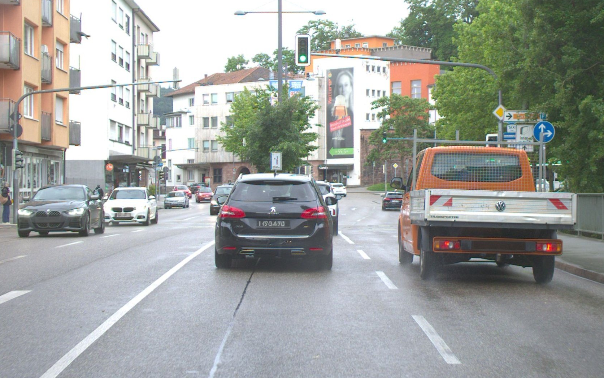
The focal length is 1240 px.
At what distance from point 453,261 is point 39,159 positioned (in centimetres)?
4900

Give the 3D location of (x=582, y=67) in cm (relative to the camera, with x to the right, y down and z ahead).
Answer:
(849, -363, 3736)

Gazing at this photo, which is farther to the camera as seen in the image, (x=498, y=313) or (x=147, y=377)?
(x=498, y=313)

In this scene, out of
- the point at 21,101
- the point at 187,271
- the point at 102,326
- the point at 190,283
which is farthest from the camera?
the point at 21,101

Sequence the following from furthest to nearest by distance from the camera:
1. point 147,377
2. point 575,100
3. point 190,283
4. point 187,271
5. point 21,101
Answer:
point 21,101
point 575,100
point 187,271
point 190,283
point 147,377

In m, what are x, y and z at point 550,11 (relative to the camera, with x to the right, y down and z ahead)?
(7.55, -5.36, 37.60)

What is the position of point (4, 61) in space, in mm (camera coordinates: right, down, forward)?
(-13189, -5587, 54843)

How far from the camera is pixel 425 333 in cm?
1118

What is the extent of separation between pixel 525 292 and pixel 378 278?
219 cm

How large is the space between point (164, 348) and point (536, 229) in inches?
339

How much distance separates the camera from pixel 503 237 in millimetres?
15977

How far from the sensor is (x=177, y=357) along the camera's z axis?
31.7 ft

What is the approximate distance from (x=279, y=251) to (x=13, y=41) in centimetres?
3853

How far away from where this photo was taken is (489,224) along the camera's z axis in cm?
1575

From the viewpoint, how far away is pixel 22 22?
5621 cm

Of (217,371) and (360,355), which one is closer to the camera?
(217,371)

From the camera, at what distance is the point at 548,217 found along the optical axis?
51.6 feet

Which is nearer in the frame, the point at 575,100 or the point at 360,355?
the point at 360,355

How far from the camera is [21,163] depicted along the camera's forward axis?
5915 centimetres

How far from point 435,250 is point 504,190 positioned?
241 cm

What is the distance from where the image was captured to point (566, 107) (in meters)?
33.6

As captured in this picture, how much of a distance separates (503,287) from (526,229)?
2.39 meters

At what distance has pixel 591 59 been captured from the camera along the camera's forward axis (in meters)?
38.0
